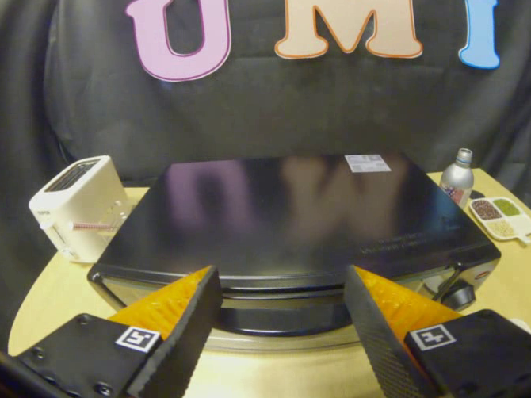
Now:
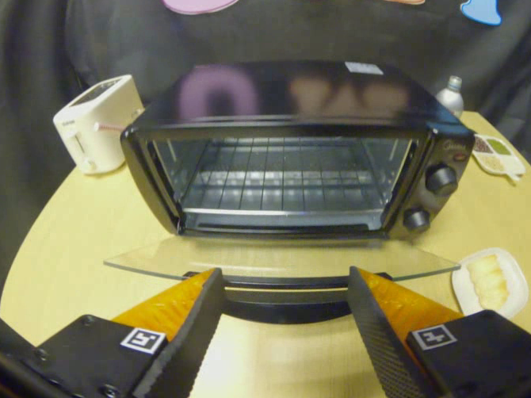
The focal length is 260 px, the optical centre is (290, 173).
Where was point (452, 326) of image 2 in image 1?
on the gripper
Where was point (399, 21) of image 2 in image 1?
[395, 79]
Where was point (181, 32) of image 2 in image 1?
[163, 102]
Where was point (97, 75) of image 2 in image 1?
[79, 146]
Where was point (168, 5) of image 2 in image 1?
[147, 69]
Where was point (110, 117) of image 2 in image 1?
[87, 213]
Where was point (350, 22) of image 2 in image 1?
[344, 86]
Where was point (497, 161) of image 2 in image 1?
[507, 225]
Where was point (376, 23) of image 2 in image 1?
[372, 84]
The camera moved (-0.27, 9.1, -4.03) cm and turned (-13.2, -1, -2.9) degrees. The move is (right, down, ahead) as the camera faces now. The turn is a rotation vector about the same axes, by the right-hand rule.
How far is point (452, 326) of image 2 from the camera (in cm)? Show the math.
In image 1: it moves with the camera, so can't triangulate
Estimated depth ~ 6.2 cm
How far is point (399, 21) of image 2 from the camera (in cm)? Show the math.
In image 1: (395, 79)
Lens distortion: too large to triangulate
Estimated depth ~ 53.7 cm
